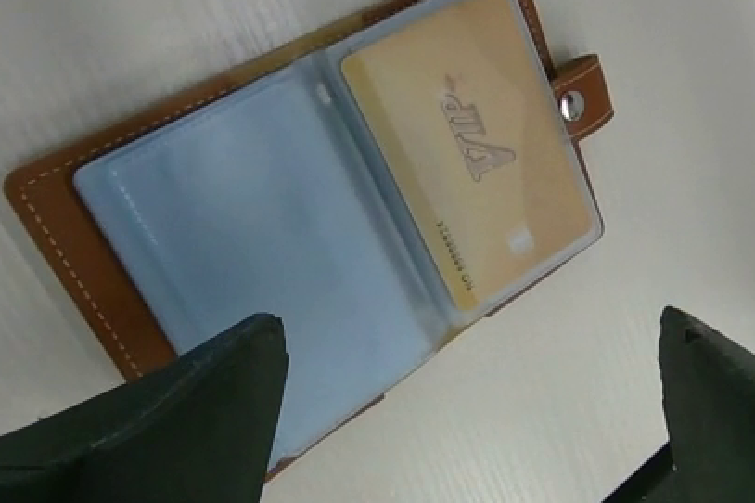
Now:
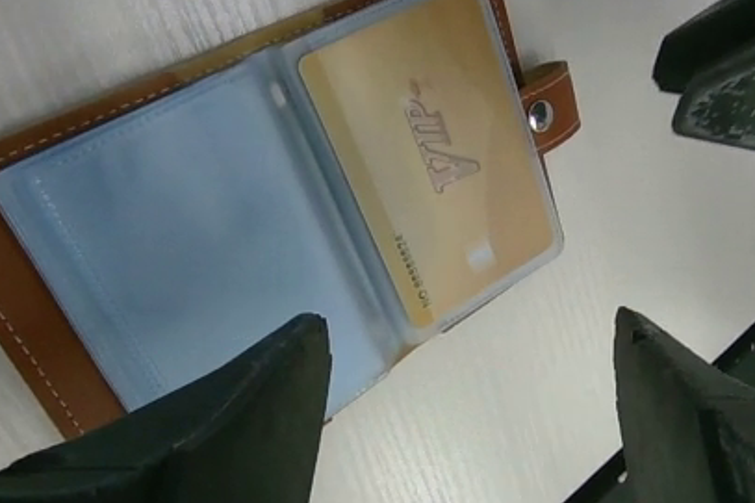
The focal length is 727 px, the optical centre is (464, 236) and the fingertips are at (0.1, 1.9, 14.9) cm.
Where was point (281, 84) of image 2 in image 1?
[325, 84]
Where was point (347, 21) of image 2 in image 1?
[384, 24]
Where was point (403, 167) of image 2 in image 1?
[442, 158]
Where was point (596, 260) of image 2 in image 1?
[639, 248]
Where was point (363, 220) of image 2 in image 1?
[406, 208]
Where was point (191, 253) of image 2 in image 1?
[250, 238]
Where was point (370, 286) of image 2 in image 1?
[415, 271]
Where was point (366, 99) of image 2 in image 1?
[404, 95]
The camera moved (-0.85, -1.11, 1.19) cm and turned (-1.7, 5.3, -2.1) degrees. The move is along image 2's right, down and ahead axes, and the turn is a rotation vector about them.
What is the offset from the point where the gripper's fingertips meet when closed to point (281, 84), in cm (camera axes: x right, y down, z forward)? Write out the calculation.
Match in image 1: (325, 84)
Lens distortion: small
Without the rotation = (325, 84) rotated by (1.7, -5.3, 2.1) degrees = (259, 51)
Parallax in y = 51 - 84 = -33 px
Pixels from centre = 51 - 236 = -185 px
Depth = (focal length × move down - pixels from centre × move ahead) / parallax = (727 × (-1.11) - (-185) × 1.19) / (-33) = (-806.97 - (-220.15)) / (-33) = -586.82 / (-33) = 17.8 cm
Right of the camera = (x - centre x) × depth / focal length = (281 - 464) × 17.8 / 727 = -4.5 cm
Down from the camera = (y - centre y) × depth / focal length = (84 - 236) × 17.8 / 727 = -3.7 cm
From the fingertips = (right, down, depth) - fingertips = (-4.5, -3.7, 17.8) - (0.1, 1.9, 14.9) = (-4.6, -5.6, 2.9) cm
Between the fingers? no
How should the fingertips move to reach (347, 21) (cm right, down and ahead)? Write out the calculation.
Match in image 1: (384, 24)
Lens distortion: small
Without the rotation = (384, 24) rotated by (1.7, -5.3, 2.1) degrees = (322, -7)
Parallax in y = -7 - 21 = -28 px
Pixels from centre = -7 - 236 = -243 px
Depth = (focal length × move down - pixels from centre × move ahead) / parallax = (727 × (-1.11) - (-243) × 1.19) / (-28) = (-806.97 - (-289.17)) / (-28) = -517.8 / (-28) = 18.5 cm
Right of the camera = (x - centre x) × depth / focal length = (347 - 464) × 18.5 / 727 = -3.0 cm
Down from the camera = (y - centre y) × depth / focal length = (21 - 236) × 18.5 / 727 = -5.5 cm
From the fingertips = (right, down, depth) - fingertips = (-3.0, -5.5, 18.5) - (0.1, 1.9, 14.9) = (-3.1, -7.4, 3.6) cm
Between the fingers? no
